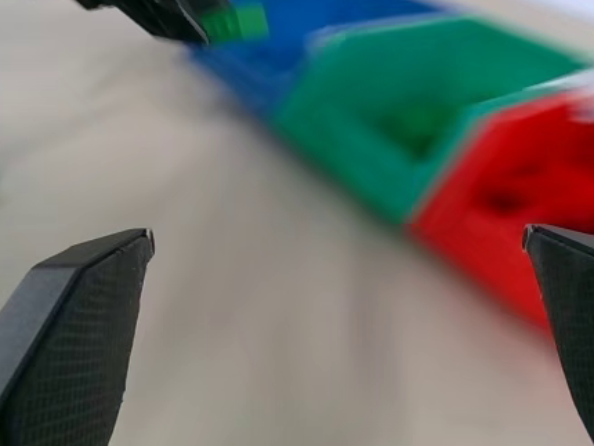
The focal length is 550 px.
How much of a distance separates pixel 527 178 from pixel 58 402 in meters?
0.246

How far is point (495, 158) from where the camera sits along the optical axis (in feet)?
0.813

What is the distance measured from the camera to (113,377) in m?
0.083

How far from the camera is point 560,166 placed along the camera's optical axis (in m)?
0.268

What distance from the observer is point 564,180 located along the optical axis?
261mm

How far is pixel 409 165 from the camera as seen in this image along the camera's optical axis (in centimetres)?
26.9

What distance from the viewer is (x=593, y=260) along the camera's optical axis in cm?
7.8

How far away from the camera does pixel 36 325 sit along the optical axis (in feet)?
0.214

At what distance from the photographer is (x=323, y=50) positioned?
311 mm

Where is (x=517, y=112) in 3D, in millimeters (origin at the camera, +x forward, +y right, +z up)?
(247, 102, 51)

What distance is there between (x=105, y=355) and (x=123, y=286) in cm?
1.1

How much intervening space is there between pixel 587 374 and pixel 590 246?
1.9cm

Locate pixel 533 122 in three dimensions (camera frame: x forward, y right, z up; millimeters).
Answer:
(254, 113, 48)

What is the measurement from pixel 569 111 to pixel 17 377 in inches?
11.08

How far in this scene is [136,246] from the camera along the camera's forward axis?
0.303 ft

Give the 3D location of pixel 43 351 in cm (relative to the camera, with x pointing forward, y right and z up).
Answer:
(6.3, -2.9, -1.4)
